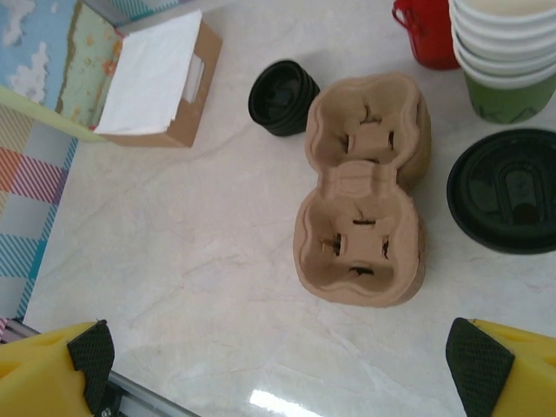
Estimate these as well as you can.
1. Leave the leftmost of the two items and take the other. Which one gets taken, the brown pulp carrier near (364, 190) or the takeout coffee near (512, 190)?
the takeout coffee
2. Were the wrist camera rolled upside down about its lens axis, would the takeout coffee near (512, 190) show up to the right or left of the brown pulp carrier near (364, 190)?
left
